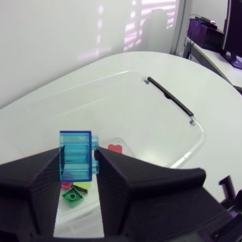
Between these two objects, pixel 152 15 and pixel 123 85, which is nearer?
pixel 123 85

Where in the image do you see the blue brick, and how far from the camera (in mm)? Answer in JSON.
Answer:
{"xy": [76, 154], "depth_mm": 94}

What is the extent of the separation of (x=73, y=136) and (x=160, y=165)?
12.19 inches

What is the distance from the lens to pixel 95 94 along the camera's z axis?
488mm

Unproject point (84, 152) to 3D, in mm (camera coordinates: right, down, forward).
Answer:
(-23, 21, 96)

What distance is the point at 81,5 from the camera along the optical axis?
0.420 metres

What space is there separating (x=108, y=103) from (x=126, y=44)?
491 millimetres

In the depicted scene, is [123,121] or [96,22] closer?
[123,121]

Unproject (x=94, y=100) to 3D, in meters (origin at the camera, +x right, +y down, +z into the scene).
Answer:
(-0.081, -0.064, 0.470)

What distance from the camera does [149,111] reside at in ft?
1.549

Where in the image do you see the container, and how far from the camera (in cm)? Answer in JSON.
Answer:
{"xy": [152, 121], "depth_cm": 44.7}

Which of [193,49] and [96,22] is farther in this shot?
[193,49]

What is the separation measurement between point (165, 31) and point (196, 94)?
839 millimetres

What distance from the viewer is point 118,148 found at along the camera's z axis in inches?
12.65

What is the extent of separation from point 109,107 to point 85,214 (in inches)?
12.03

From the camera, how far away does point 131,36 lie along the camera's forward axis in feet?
2.550

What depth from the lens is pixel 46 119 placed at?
391 millimetres

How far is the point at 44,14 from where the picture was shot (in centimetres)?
33.6

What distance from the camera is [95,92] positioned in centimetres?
49.5
